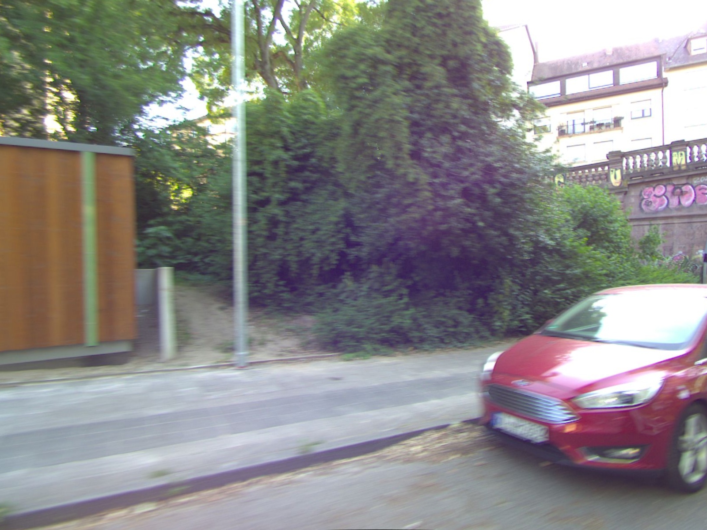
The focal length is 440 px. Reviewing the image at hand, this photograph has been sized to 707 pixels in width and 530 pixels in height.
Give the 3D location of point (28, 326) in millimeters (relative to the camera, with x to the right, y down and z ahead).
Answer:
(-4360, 792, 6166)

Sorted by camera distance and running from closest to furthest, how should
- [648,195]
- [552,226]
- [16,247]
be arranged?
[16,247] → [552,226] → [648,195]

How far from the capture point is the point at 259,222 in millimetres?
9151

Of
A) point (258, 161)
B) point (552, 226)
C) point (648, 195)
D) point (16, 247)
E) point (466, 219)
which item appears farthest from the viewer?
point (648, 195)

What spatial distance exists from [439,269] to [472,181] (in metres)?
2.59

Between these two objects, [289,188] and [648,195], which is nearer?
[289,188]

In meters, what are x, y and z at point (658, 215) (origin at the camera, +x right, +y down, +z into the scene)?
(14.67, -2.31, 20.00)

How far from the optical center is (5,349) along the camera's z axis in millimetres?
6133

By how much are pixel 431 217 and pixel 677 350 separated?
16.2 ft

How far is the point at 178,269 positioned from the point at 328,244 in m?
5.00

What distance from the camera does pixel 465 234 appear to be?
8.37m

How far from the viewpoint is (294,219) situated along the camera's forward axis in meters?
9.34

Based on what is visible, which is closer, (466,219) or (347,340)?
(347,340)

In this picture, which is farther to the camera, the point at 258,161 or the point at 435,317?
the point at 258,161

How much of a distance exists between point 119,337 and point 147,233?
297 inches

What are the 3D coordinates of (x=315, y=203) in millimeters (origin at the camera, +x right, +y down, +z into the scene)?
(-810, -1264, 9437)

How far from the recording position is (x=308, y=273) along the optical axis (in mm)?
9879

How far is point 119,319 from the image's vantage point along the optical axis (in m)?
6.62

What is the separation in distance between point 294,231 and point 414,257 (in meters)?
2.61

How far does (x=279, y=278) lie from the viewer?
9.43 m

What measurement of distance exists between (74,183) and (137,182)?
22.6 feet

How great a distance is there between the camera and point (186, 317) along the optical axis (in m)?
8.14

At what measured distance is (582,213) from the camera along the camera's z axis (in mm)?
12263
